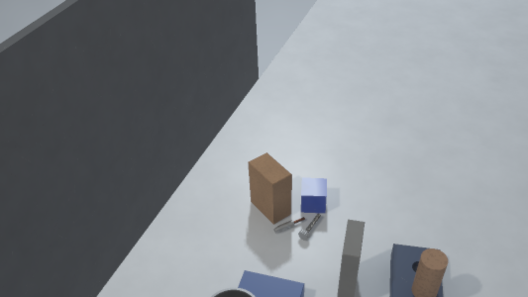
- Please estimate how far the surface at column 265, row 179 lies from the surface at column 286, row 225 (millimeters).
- 73 mm.
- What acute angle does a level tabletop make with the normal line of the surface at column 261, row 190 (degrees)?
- 0 deg.
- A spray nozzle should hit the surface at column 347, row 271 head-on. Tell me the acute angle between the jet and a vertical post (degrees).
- 90 deg.
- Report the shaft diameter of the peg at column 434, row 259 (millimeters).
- 28 mm.
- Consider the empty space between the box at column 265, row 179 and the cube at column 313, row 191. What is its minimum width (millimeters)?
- 13 mm.
